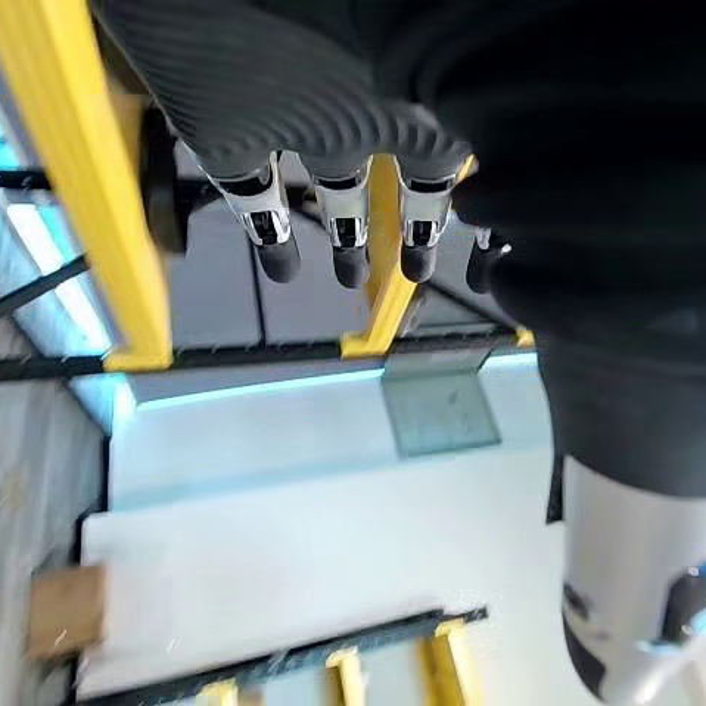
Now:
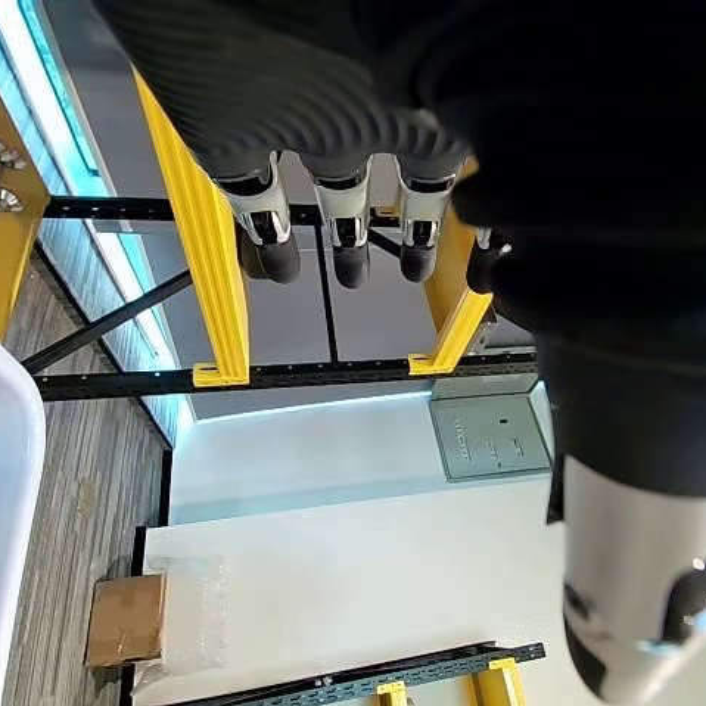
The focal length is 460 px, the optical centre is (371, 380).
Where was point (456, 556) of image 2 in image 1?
[406, 528]
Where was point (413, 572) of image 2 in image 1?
[364, 546]
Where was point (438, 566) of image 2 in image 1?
[388, 539]
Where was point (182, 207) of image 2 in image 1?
[62, 175]
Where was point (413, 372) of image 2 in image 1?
[346, 351]
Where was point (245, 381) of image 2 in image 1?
[166, 361]
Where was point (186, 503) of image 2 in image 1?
[129, 490]
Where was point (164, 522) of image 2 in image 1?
[104, 510]
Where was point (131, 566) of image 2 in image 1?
[70, 556]
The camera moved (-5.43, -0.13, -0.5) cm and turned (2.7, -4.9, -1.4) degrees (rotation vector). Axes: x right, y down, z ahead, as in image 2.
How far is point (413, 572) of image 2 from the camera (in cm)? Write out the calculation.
Match in image 1: (364, 546)
Lens distortion: small
With the camera's turn undone = (364, 546) rotated by (-2.7, 4.9, 1.4) degrees = (399, 572)
Shift in x = 399 - 413 = -14 px
Pixels from centre = 399 - 371 = 28 px
Depth = (focal length * move right - pixels from centre * move ahead) / shift = (460 * (-5.43) - 28 * (-0.5)) / (-14) = (-2497.8 - (-14)) / (-14) = -2483.8 / (-14) = 177.4 cm
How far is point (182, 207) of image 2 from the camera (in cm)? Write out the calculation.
Match in image 1: (62, 175)
Lens distortion: small
With the camera's turn undone = (62, 175) rotated by (-2.7, 4.9, 1.4) degrees = (126, 203)
Shift in x = 126 - 182 = -56 px
Pixels from centre = 126 - 371 = -245 px
Depth = (focal length * move right - pixels from centre * move ahead) / shift = (460 * (-5.43) - (-245) * (-0.5)) / (-56) = (-2497.8 - 122.5) / (-56) = -2620.3 / (-56) = 46.8 cm
